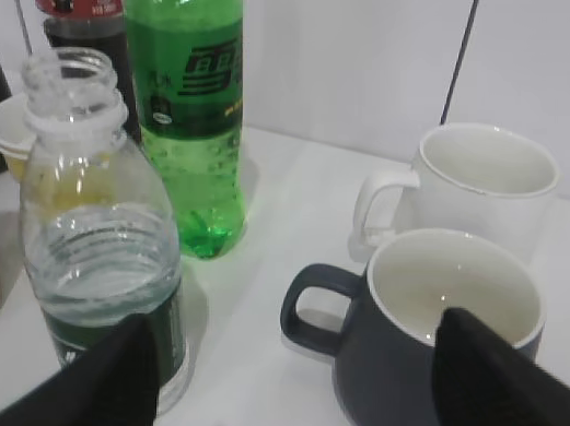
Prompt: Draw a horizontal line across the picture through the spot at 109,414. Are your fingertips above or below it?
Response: The fingertips appear above the spot at 109,414 in the picture.

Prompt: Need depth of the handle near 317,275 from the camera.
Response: The camera is 10.2 inches from the handle near 317,275.

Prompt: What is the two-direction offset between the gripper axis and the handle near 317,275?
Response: The in-plane displacement from the gripper axis to the handle near 317,275 amounts to 0.4 inches to the right and 1.9 inches down.

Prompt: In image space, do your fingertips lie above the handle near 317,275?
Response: No.

